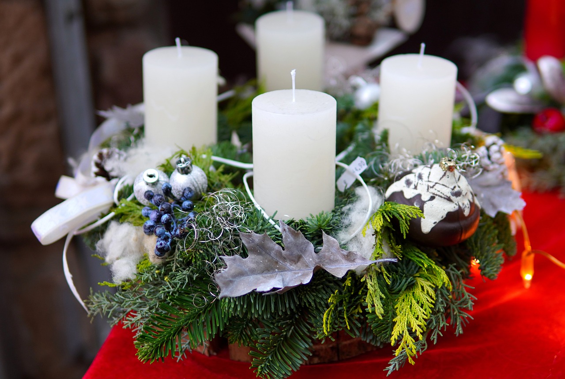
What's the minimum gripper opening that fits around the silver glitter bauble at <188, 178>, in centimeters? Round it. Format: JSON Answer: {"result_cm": 3}
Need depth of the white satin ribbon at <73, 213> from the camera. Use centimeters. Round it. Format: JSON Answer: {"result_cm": 59}
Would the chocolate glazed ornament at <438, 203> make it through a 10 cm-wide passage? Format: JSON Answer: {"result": true}
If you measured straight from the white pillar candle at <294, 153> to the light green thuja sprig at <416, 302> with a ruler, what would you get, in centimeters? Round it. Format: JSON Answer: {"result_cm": 13}
